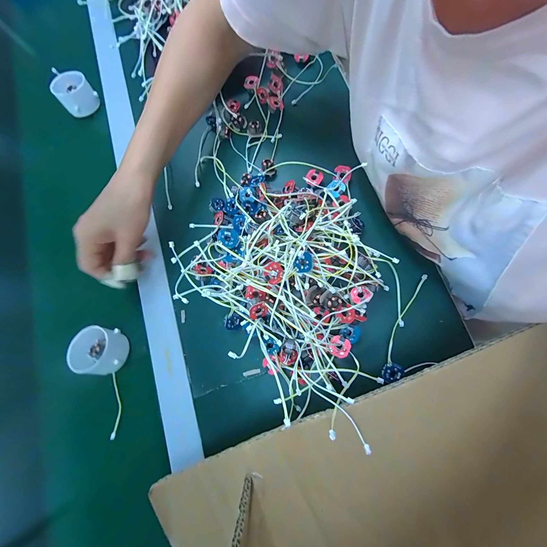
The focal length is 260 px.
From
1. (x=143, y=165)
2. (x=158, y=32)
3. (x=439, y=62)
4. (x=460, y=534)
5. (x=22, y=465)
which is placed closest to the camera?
(x=439, y=62)

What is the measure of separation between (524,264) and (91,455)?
541mm

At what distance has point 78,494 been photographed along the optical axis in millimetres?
356

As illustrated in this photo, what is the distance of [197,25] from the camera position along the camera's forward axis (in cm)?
25.5

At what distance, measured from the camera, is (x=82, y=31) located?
0.853 metres

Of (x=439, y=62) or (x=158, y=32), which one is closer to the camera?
(x=439, y=62)

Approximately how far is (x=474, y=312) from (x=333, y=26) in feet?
0.942

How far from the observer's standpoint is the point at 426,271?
10.67 inches

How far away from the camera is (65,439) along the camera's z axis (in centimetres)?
36.1

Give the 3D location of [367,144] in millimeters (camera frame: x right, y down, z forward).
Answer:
(83, -113, 226)

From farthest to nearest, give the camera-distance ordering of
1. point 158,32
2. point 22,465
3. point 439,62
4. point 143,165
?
point 158,32, point 22,465, point 143,165, point 439,62

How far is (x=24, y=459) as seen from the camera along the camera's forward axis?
13.25 inches

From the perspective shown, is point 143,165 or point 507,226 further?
point 143,165

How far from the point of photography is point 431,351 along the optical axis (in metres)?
0.256

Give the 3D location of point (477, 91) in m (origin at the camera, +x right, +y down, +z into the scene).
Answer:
(0.102, -0.091, 0.128)

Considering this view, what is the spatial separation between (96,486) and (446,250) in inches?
20.78

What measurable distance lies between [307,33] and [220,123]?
149 millimetres

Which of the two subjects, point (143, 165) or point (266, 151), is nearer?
point (143, 165)

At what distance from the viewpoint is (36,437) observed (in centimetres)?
34.5

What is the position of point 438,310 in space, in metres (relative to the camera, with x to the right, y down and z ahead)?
(0.168, 0.038, 0.263)

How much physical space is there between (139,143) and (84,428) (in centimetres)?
39.8

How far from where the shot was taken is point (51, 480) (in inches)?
13.66

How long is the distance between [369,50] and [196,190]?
0.799 feet
